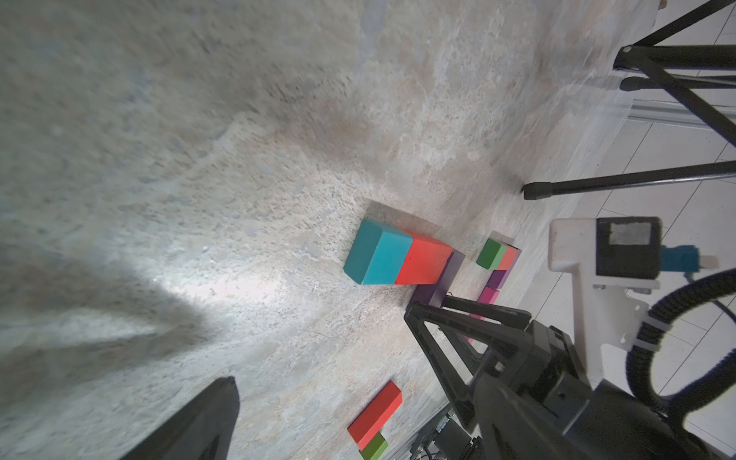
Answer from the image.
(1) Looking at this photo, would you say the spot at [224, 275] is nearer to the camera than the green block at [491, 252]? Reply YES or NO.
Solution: YES.
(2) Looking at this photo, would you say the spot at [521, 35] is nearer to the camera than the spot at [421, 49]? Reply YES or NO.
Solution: NO.
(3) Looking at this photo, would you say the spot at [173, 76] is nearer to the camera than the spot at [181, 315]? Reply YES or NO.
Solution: YES.
